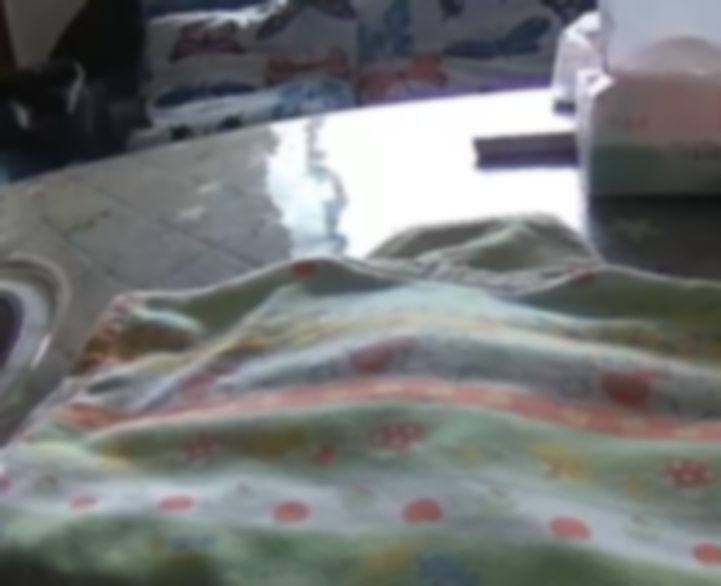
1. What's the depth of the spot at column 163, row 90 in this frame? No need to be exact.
Roughly 1955 millimeters.
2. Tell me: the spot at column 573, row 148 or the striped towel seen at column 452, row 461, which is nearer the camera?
Should be the striped towel seen at column 452, row 461.
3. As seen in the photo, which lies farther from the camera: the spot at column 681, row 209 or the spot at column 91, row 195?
That would be the spot at column 91, row 195.
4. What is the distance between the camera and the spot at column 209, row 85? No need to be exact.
I'd estimate 1922 millimeters.
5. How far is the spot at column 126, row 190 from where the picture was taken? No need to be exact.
That's 561 millimeters.
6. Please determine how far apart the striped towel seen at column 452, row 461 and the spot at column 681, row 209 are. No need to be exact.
242 millimeters
